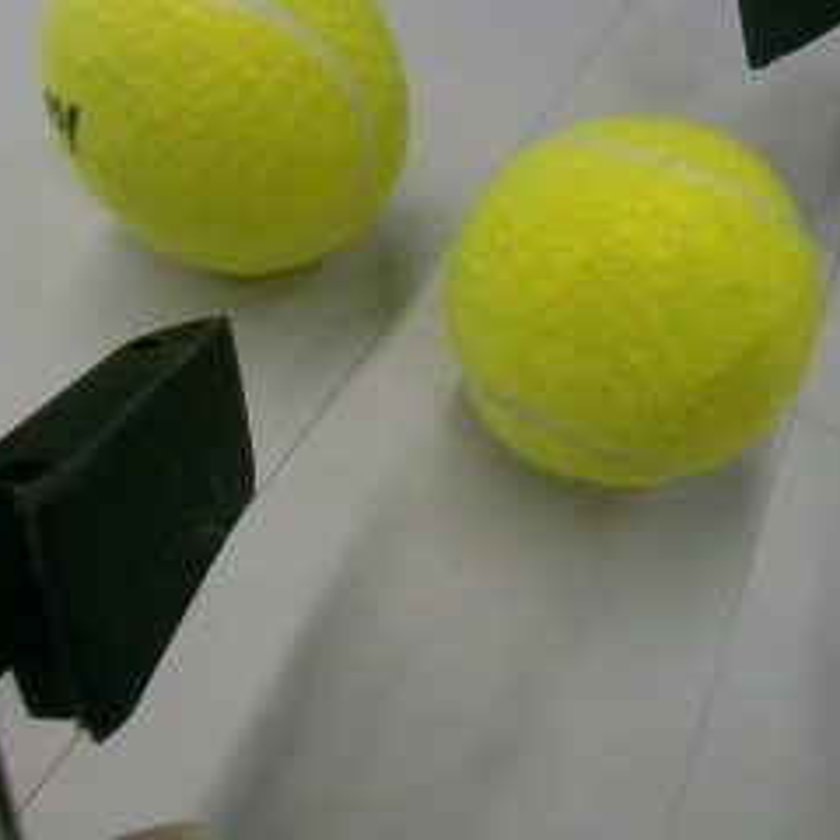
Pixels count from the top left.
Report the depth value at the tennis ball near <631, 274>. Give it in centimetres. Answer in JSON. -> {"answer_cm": 11.0}
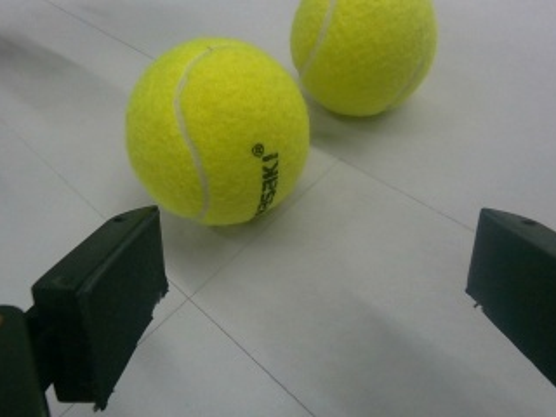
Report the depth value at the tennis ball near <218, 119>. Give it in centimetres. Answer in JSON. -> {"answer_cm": 11.2}
